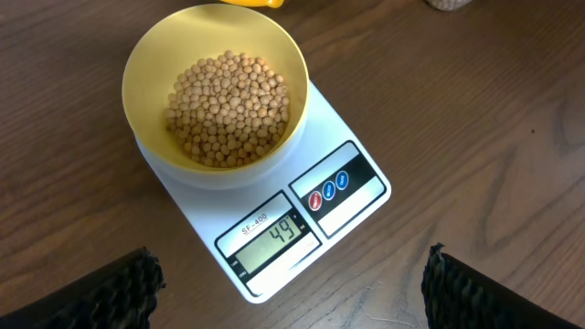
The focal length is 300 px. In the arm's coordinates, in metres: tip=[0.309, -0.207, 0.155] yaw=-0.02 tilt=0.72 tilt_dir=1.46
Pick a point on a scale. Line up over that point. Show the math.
Scale: at (356, 215)
Where the gripper would land: (278, 254)
Gap right in the image ≈ 0.064 m
Gap up in the image ≈ 0.032 m
Image right, in the arm's axes = (cos(yaw), sin(yaw)) = (cos(-0.02), sin(-0.02)) = (1.000, -0.020)
Image up, in the arm's axes = (-sin(yaw), cos(yaw)) = (0.020, 1.000)
Move = gap right × image right + gap up × image up = 0.064 × (1.000, -0.020) + 0.032 × (0.020, 1.000) = (0.065, 0.031) m
Goal = tip + move = (0.309, -0.207) + (0.065, 0.031) = (0.374, -0.176) m
Distance to move = √(0.065² + 0.031²) = 0.072 m
Lined up before moving (within 0.02 m)? 0.072 ≥ 0.02, so no
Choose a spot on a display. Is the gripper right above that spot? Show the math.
Display: at (275, 239)
Where the gripper would land: (278, 254)
Gap right in the image ≈ -0.003 m
Gap up in the image ≈ 0.012 m
Image right, in the arm's axes = (cos(yaw), sin(yaw)) = (cos(-0.02), sin(-0.02)) = (1.000, -0.020)
Image up, in the arm's axes = (-sin(yaw), cos(yaw)) = (0.020, 1.000)
Move = gap right × image right + gap up × image up = -0.003 × (1.000, -0.020) + 0.012 × (0.020, 1.000) = (-0.003, 0.012) m
Goal = tip + move = (0.309, -0.207) + (-0.003, 0.012) = (0.306, -0.195) m
Distance to move = √((-0.003)² + 0.012²) = 0.012 m
Lined up (within 0.02 m)? 0.012 < 0.02, so yes
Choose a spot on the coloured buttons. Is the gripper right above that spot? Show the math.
Coloured buttons: at (329, 191)
Where the gripper would land: (278, 254)
Gap right in the image ≈ 0.041 m
Gap up in the image ≈ 0.052 m
Image right, in the arm's axes = (cos(yaw), sin(yaw)) = (cos(-0.02), sin(-0.02)) = (1.000, -0.020)
Image up, in the arm's axes = (-sin(yaw), cos(yaw)) = (0.020, 1.000)
Move = gap right × image right + gap up × image up = 0.041 × (1.000, -0.020) + 0.052 × (0.020, 1.000) = (0.042, 0.051) m
Goal = tip + move = (0.309, -0.207) + (0.042, 0.051) = (0.351, -0.156) m
Distance to move = √(0.042² + 0.051²) = 0.066 m
Lined up (within 0.02 m)? 0.066 ≥ 0.02, so no
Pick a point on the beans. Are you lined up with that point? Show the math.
Beans: at (229, 110)
Where the gripper would land: (278, 254)
Gap right in the image ≈ -0.040 m
Gap up in the image ≈ 0.105 m
Image right, in the arm's axes = (cos(yaw), sin(yaw)) = (cos(-0.02), sin(-0.02)) = (1.000, -0.020)
Image up, in the arm's axes = (-sin(yaw), cos(yaw)) = (0.020, 1.000)
Move = gap right × image right + gap up × image up = -0.040 × (1.000, -0.020) + 0.105 × (0.020, 1.000) = (-0.038, 0.106) m
Goal = tip + move = (0.309, -0.207) + (-0.038, 0.106) = (0.271, -0.101) m
Distance to move = √((-0.038)² + 0.106²) = 0.113 m
Lined up (within 0.02 m)? 0.113 ≥ 0.02, so no
